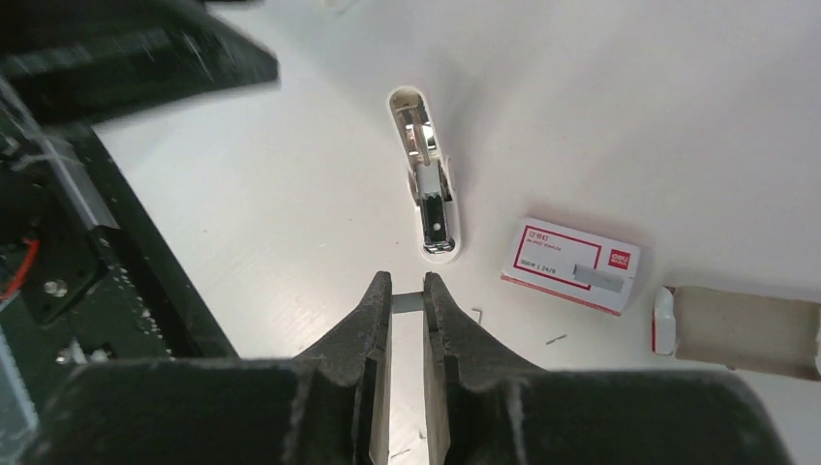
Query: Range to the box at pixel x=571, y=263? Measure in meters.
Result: ~0.227 m.
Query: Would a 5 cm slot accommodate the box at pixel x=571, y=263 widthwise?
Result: Yes.
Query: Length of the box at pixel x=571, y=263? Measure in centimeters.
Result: ~6.5 cm.
